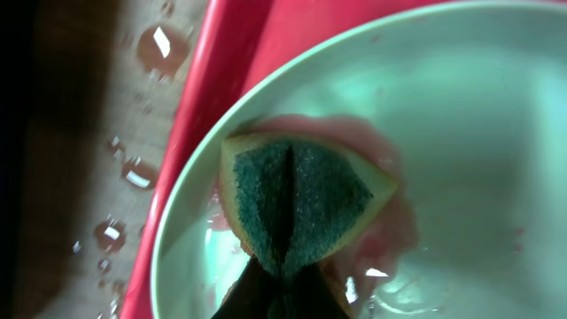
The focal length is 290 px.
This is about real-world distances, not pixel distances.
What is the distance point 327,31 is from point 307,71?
15 millimetres

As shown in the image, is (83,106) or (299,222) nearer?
(299,222)

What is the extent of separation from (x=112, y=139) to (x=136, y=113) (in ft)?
0.045

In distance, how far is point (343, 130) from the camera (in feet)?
0.304

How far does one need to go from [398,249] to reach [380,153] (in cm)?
3.7

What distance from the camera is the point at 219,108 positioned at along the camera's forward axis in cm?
8.9

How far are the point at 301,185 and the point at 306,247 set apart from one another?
17 mm

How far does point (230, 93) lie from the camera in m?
0.090

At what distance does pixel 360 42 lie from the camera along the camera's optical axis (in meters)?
0.082

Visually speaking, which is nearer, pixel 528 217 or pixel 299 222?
pixel 299 222

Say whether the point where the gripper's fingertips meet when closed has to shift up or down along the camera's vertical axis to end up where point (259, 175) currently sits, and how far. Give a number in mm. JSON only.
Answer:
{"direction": "up", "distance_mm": 30}

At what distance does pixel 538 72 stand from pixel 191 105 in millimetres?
102

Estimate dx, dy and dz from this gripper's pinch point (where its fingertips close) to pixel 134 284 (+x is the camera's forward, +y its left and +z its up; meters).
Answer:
(0.005, 0.052, -0.010)

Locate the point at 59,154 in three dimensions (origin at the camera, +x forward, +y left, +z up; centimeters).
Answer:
(10.5, 8.3, 0.2)

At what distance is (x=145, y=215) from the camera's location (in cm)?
11.1

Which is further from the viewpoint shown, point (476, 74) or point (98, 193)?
point (98, 193)

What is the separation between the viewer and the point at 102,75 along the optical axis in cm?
9.7

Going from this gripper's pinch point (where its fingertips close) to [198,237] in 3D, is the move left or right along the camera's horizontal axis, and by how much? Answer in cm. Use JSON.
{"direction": "left", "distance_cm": 2.9}

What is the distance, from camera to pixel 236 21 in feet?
0.260

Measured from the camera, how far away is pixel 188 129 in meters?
0.084

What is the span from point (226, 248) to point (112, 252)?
5.1 cm

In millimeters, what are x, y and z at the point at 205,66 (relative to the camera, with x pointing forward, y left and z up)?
(78, 21, 25)

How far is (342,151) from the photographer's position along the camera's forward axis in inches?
3.58

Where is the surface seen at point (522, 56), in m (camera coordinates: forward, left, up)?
(0.083, -0.069, 0.030)

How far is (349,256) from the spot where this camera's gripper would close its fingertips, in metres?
0.026
